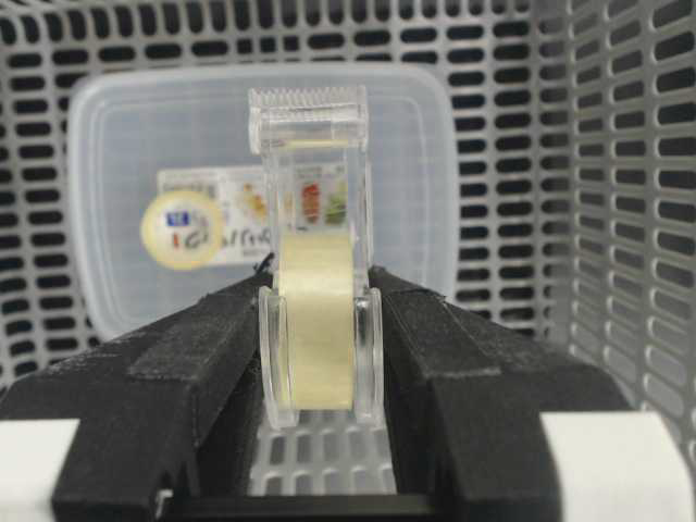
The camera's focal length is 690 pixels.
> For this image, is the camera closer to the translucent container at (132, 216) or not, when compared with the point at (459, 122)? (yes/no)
yes
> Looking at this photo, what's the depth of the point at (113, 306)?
0.379 meters
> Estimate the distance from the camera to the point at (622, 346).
0.401 meters
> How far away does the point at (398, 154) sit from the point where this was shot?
0.379 meters
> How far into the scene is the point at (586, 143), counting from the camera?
0.421 meters
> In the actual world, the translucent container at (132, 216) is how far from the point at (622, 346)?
0.288 meters
